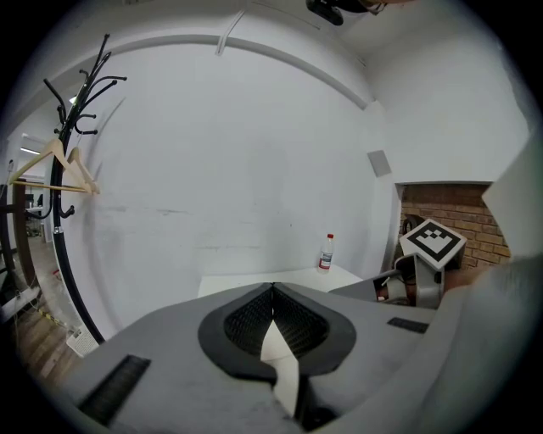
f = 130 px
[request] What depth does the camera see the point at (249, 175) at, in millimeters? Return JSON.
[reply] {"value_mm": 583}
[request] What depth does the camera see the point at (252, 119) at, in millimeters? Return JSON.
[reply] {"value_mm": 557}
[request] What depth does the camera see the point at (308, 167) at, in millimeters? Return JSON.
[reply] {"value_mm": 687}
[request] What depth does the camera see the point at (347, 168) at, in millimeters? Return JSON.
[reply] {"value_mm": 801}
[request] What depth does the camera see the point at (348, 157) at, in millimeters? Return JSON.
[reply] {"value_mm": 799}
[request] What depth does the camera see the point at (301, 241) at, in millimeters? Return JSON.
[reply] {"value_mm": 708}
